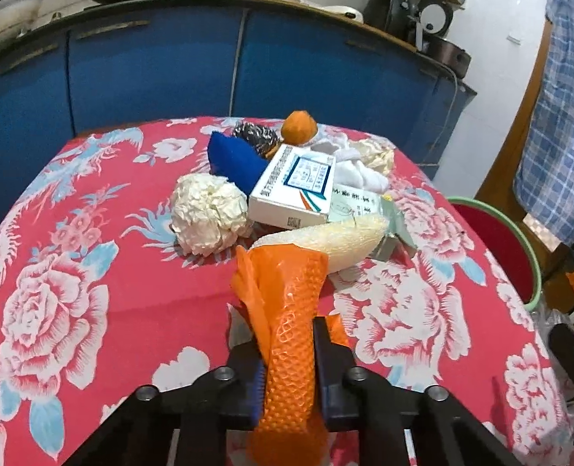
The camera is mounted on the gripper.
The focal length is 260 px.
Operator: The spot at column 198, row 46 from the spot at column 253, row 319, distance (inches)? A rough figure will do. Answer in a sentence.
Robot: The real-world distance between the spot at column 198, row 46 and the spot at column 253, row 319 is approximately 23 inches.
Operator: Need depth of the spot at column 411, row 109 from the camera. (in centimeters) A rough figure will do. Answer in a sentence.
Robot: The depth of the spot at column 411, row 109 is 88 centimeters.
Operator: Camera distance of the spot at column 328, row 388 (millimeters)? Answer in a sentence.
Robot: Along the camera's viewing axis, the spot at column 328, row 388 is 70 millimeters out.
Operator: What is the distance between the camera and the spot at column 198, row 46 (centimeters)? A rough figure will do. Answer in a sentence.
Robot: Along the camera's viewing axis, the spot at column 198, row 46 is 43 centimeters out.
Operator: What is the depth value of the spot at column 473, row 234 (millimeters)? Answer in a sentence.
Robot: The spot at column 473, row 234 has a depth from the camera of 258 millimeters.
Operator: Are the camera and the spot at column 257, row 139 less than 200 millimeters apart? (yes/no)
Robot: no
